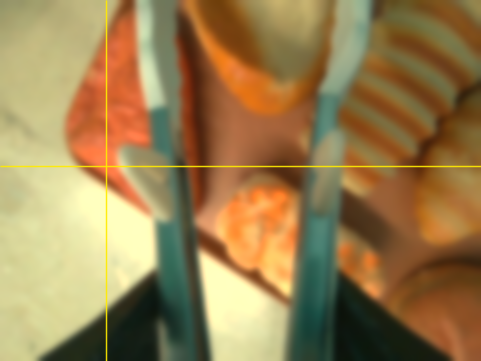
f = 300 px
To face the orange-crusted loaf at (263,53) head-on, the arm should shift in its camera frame up.
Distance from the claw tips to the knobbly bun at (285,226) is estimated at 8.1 centimeters.
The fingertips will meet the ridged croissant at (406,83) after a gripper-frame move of 8.4 centimeters to the right, 4.6 centimeters up and 9.1 centimeters forward.
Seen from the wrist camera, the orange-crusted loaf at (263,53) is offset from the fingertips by 0.9 centimeters to the right.
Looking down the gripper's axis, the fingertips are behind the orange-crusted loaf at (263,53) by 8.8 centimeters.
